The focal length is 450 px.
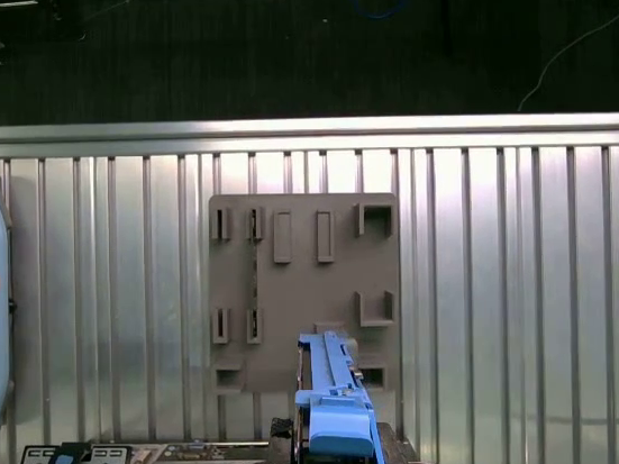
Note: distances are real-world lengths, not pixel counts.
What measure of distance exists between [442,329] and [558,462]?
202 mm

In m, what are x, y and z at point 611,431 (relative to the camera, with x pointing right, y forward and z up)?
(0.343, 0.492, -0.227)

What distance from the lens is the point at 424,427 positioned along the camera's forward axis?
48.9 centimetres

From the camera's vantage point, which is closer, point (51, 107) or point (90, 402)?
point (90, 402)

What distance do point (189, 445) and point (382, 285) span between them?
0.887ft

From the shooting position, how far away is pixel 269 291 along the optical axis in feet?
1.582

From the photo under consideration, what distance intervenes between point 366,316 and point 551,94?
3.940 ft

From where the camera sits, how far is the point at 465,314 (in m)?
0.495

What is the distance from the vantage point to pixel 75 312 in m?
0.489

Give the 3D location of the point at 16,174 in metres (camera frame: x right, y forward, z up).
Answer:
(-0.330, 0.494, 0.064)

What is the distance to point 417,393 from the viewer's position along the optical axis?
0.491 meters

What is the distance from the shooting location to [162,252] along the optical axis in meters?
0.492

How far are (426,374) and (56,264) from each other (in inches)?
17.03

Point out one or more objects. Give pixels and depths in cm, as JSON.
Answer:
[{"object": "grey fixture plate", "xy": [305, 271], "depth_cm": 48.3}]

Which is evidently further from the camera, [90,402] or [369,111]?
[369,111]

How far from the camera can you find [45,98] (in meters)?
1.329

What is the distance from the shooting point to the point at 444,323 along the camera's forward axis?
494mm
